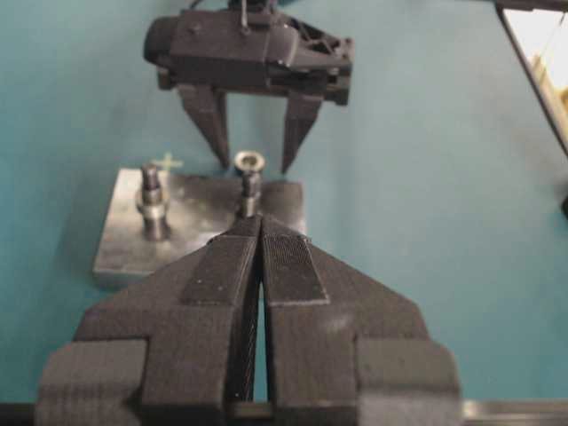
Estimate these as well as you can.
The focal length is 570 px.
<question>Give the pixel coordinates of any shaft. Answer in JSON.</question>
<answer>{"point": [153, 209]}</answer>
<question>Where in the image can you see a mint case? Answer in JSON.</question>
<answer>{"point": null}</answer>
